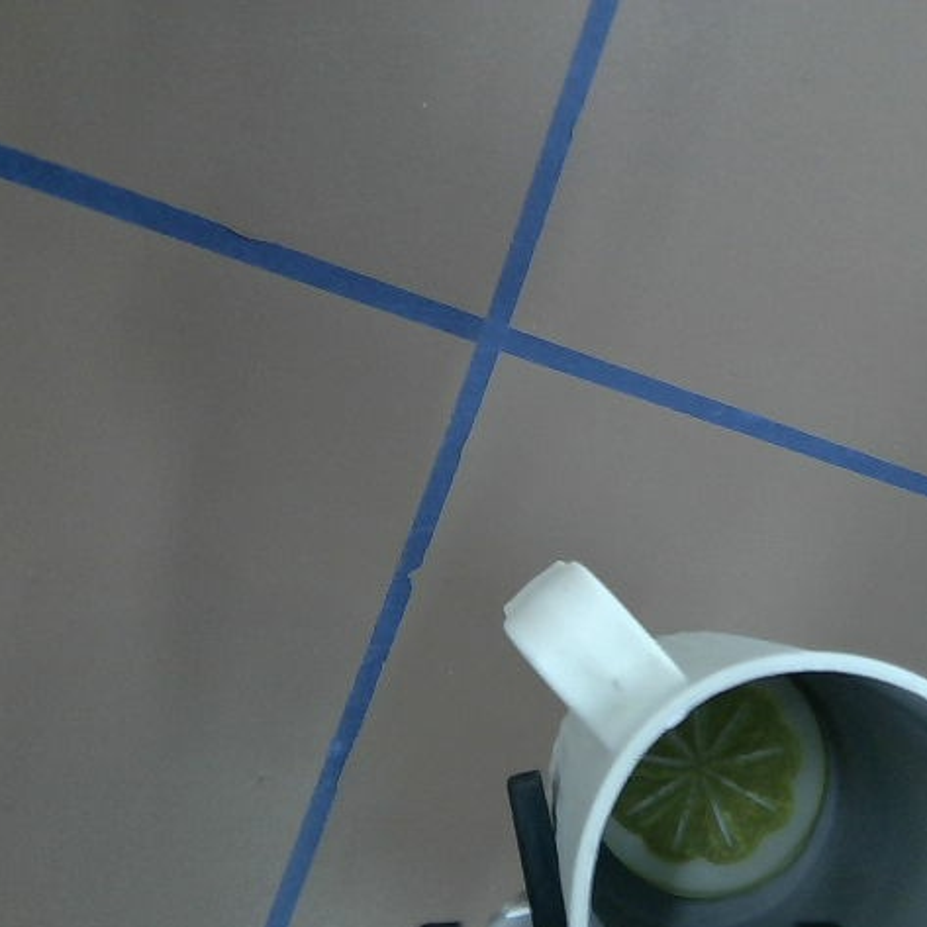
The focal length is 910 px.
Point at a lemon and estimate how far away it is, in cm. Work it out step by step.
Position in the image: (714, 814)
Opposite edges: (647, 878), (812, 713)
Size in pixels = sqrt((812 - 647)^2 + (878 - 713)^2) = 233 px
Actual size: about 5.3 cm
Distance = focal length * actual size / size in pixels = 910 * 5.3 / 233 = 20.7 cm
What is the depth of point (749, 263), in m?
0.380
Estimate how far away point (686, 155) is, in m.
0.357
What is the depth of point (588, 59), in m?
0.334
